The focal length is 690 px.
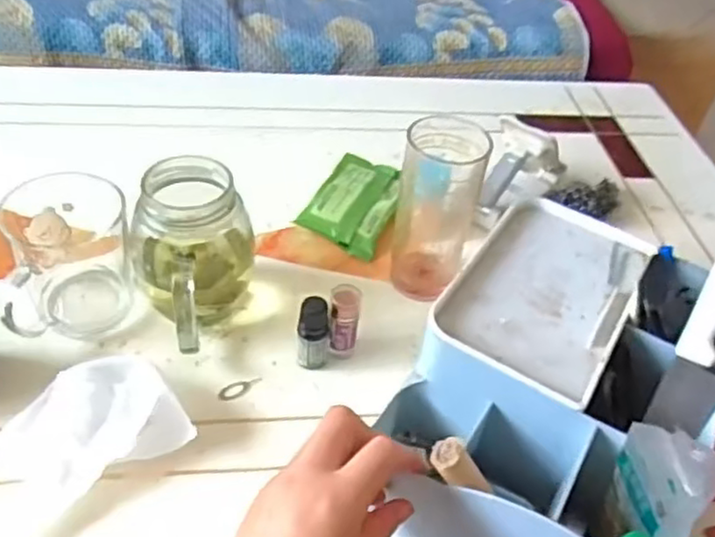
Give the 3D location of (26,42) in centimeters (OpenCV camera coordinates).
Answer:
(-54.4, -37.1, 113.0)

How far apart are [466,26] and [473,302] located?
0.889 metres

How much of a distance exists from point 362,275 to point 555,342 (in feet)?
0.734

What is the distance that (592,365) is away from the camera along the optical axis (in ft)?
1.390

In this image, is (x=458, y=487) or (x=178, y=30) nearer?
(x=458, y=487)

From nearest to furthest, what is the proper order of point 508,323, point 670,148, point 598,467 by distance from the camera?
point 598,467 < point 508,323 < point 670,148

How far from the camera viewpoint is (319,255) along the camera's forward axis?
2.071 feet

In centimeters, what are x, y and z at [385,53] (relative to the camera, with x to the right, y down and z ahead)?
(5.0, -37.6, 120.2)

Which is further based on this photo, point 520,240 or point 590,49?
point 590,49

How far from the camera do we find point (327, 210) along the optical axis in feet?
2.132

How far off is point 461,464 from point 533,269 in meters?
0.172

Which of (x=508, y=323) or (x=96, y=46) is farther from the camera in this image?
(x=96, y=46)

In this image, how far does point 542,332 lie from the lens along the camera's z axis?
0.442m

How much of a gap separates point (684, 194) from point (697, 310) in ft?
1.288

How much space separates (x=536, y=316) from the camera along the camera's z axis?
1.481 ft

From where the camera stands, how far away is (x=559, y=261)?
49.3cm

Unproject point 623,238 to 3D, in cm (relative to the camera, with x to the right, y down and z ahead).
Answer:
(19.9, -2.3, 51.4)

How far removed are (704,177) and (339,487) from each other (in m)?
0.643

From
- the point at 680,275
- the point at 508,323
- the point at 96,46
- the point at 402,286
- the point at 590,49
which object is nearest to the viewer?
the point at 508,323

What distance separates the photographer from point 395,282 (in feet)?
2.012

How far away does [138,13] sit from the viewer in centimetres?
114.9

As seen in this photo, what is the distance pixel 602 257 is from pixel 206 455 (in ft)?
1.035

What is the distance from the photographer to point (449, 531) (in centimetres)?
40.8
